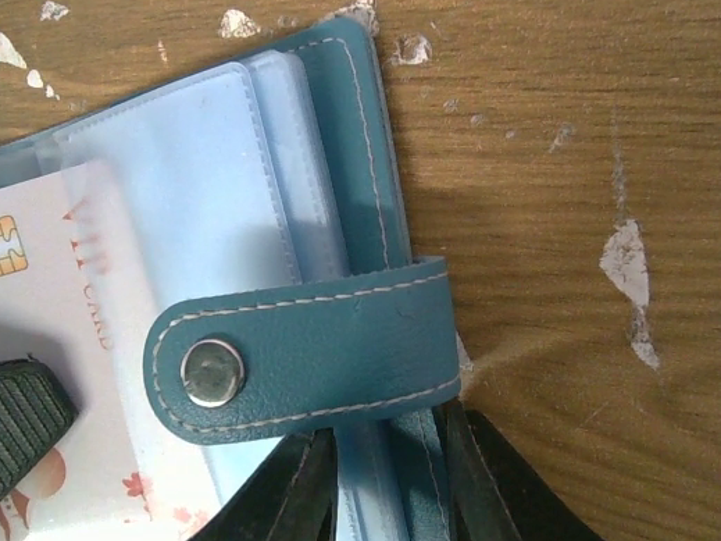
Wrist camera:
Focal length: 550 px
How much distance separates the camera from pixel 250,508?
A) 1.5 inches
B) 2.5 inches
B
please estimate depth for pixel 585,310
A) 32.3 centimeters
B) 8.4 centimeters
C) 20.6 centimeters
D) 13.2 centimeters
B
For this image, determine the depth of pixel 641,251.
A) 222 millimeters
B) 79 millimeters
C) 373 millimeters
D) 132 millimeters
B
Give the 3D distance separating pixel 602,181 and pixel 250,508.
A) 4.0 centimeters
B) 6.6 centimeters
B
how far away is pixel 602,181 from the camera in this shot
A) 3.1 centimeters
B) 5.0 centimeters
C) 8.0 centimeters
C
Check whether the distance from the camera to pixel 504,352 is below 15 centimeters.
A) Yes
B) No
A
